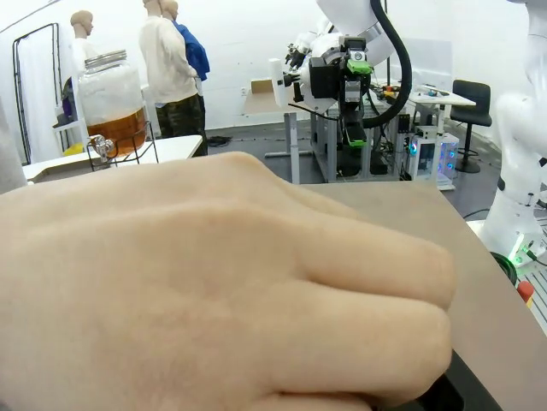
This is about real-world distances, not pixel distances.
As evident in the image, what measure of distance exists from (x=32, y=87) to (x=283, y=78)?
13.932 feet

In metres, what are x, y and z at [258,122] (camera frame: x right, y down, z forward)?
(-0.300, -1.387, 4.156)

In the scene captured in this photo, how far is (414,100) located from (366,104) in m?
0.388

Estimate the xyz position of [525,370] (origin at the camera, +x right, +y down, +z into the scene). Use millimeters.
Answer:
(339, 205, 293)

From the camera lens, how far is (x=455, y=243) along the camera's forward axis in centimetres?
53.6

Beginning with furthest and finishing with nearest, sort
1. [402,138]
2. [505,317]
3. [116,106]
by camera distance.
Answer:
[402,138], [116,106], [505,317]

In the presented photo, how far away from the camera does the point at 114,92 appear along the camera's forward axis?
0.598m

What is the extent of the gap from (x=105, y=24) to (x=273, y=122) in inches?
106.10

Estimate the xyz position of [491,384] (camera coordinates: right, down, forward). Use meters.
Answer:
(0.272, 0.208, 0.293)

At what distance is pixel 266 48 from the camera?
3300 millimetres

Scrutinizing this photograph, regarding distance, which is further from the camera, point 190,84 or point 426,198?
point 190,84

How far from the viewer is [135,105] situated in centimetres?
65.6

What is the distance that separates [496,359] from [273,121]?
4187 mm

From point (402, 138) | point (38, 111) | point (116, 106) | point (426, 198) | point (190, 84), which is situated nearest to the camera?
point (116, 106)

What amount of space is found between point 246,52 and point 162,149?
9.403ft

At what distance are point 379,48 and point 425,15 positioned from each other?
355.1cm

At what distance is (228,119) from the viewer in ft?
12.579

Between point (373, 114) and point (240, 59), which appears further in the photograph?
point (240, 59)

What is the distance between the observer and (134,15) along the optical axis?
2818 mm

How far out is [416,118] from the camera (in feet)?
9.013

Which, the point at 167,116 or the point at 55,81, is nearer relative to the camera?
the point at 167,116

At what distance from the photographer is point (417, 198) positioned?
685mm

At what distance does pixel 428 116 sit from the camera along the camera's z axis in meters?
2.626
